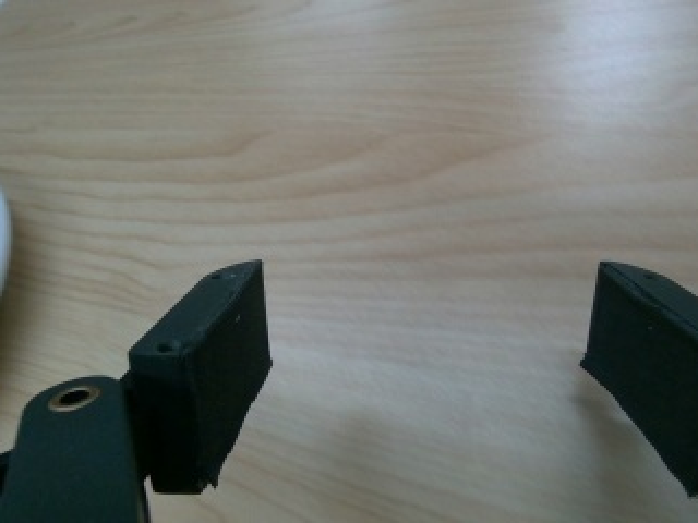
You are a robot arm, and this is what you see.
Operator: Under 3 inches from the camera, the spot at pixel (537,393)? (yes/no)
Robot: No
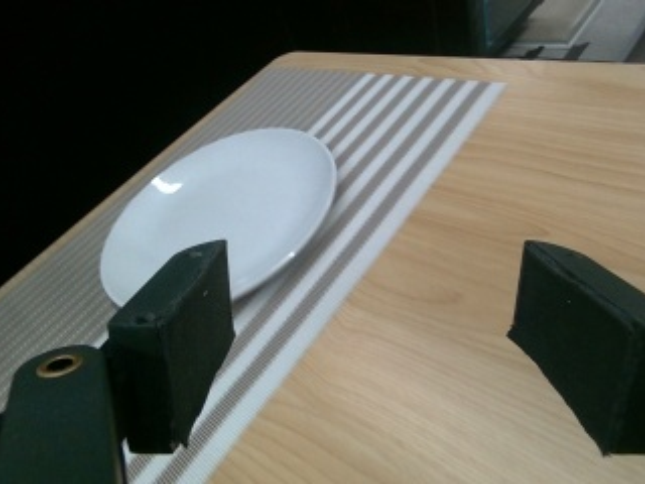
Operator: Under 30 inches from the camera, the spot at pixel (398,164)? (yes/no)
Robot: Yes
